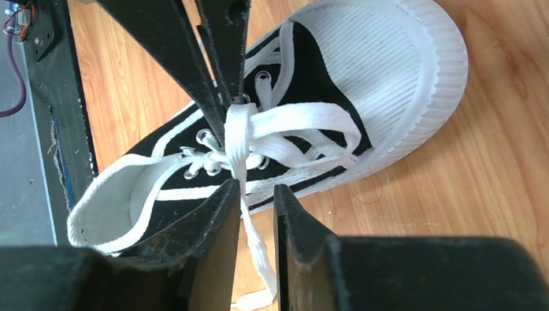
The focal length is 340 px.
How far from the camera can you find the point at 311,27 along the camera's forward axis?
0.513 ft

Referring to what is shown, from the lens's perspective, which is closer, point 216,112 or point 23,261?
point 23,261

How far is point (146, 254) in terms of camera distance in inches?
2.88

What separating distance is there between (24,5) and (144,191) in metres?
0.370

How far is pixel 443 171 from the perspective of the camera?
0.165m

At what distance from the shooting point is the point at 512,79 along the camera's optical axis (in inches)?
5.79

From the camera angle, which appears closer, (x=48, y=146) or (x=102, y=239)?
(x=102, y=239)

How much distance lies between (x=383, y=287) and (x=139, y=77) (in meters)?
0.321

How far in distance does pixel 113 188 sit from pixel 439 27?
0.680 feet

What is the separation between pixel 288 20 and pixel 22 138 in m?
0.493

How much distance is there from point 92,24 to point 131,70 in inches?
3.74

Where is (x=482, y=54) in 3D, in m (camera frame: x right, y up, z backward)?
(0.095, 0.046, -0.153)

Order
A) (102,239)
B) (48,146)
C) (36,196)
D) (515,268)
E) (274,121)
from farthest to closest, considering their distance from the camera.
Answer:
(36,196) > (48,146) > (102,239) > (274,121) > (515,268)

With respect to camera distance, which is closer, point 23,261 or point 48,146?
point 23,261

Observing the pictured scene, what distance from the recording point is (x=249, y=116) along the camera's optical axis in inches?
5.27

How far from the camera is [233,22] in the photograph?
0.112 metres

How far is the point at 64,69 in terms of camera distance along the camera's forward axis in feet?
1.311

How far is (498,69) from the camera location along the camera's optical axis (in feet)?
0.491

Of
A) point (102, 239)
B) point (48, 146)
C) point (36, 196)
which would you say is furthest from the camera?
point (36, 196)

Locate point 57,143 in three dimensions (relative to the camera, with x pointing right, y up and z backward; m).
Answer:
(-0.270, 0.015, -0.414)

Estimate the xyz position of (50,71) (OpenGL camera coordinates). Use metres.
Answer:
(-0.285, 0.107, -0.419)

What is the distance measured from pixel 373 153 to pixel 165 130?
0.378 feet

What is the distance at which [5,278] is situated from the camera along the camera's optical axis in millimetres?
32
